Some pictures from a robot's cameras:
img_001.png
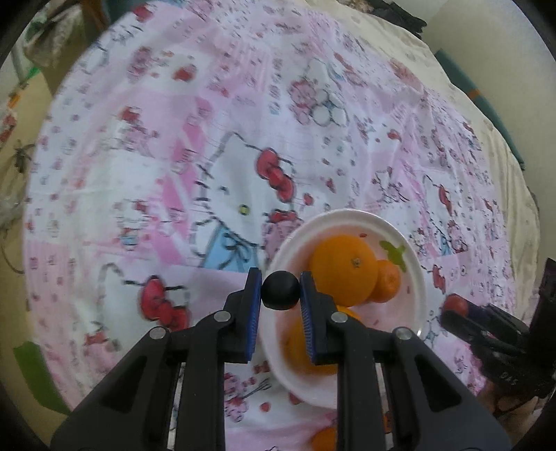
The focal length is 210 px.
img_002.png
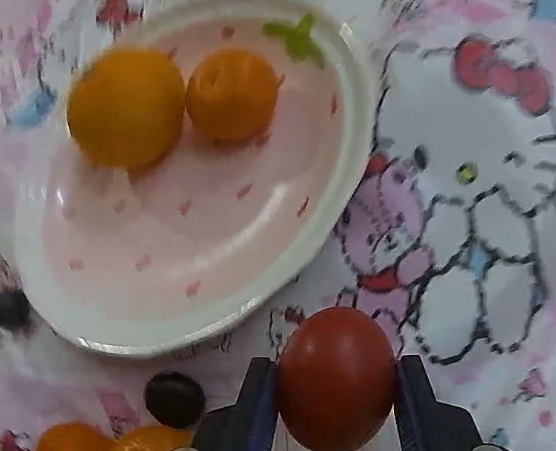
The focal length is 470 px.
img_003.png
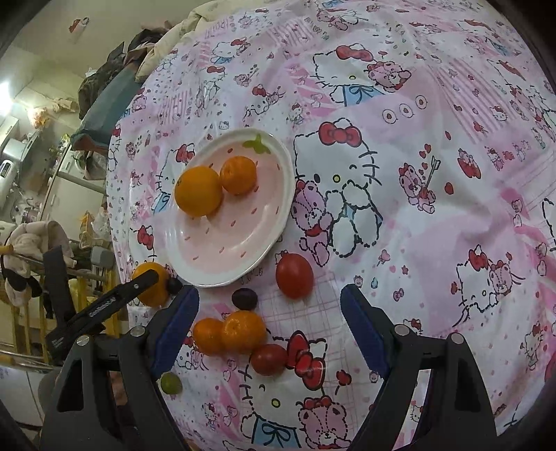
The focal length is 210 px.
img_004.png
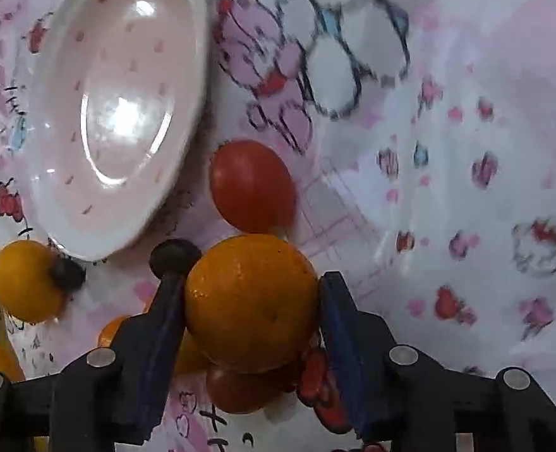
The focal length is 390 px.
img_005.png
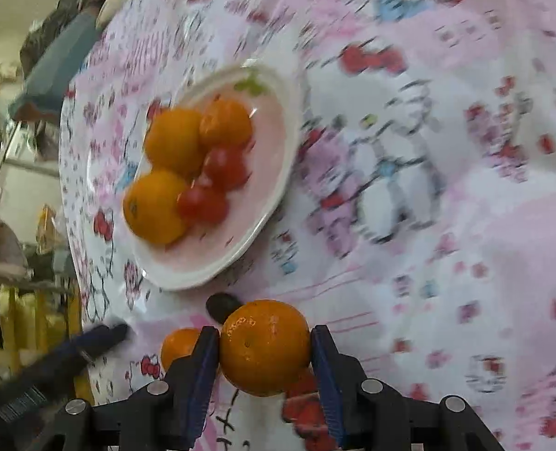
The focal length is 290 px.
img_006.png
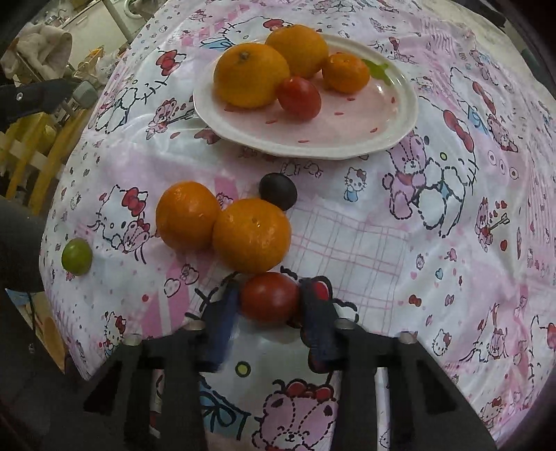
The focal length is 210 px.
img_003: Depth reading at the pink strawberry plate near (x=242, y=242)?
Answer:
roughly 0.232 m
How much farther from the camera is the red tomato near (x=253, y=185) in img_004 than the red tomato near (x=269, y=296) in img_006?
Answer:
0.040 m
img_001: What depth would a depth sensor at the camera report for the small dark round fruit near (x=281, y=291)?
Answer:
roughly 0.109 m
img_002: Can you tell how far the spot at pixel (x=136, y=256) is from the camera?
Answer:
roughly 0.220 m
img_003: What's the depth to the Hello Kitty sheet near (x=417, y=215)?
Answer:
roughly 0.149 m
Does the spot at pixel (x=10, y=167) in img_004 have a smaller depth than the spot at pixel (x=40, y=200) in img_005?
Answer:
yes
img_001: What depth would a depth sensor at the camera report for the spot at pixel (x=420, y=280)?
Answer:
roughly 0.207 m
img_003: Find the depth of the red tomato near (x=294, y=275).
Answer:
roughly 0.169 m
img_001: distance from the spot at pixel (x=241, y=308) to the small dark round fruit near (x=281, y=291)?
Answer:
roughly 0.030 m
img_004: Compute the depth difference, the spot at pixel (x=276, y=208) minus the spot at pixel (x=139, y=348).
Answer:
roughly 0.064 m
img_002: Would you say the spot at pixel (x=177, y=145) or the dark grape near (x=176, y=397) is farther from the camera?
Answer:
the spot at pixel (x=177, y=145)
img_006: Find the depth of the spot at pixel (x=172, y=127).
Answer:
roughly 0.165 m
